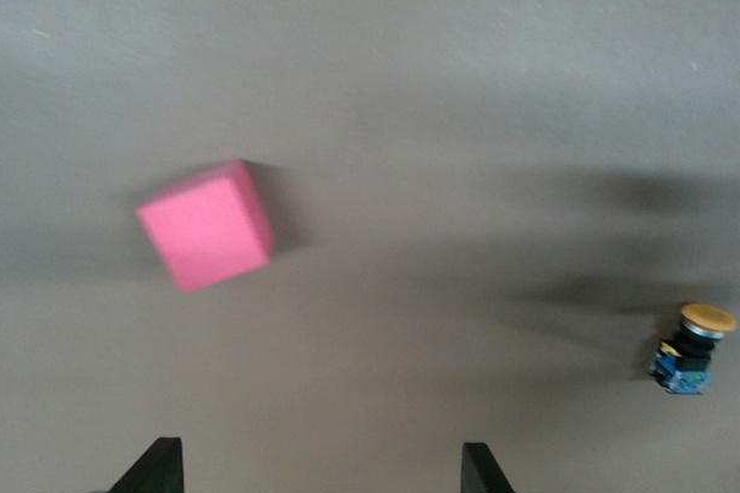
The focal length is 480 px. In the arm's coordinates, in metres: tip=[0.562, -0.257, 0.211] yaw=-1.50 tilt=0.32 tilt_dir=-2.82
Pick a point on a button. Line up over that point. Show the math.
Button: pixel (691, 350)
Going straight down, the gripper lands at: (315, 261)
Error right in the image: about 0.315 m
Error up in the image: about -0.087 m
Image right, in the arm's axes = (cos(yaw), sin(yaw)) = (cos(-1.50), sin(-1.50)) = (0.071, -0.997)
Image up, in the arm's axes = (-sin(yaw), cos(yaw)) = (0.997, 0.071)
Move = error right * image right + error up * image up = 0.315 * (0.071, -0.997) + (-0.087) * (0.997, 0.071) = (-0.064, -0.320) m
New position = tip + move = (0.562, -0.257) + (-0.064, -0.320) = (0.498, -0.577) m
Length of the move = sqrt((-0.064)^2 + (-0.320)^2) = 0.326 m
Already lined up (within 0.02 m)? 0.326 >= 0.02, so no
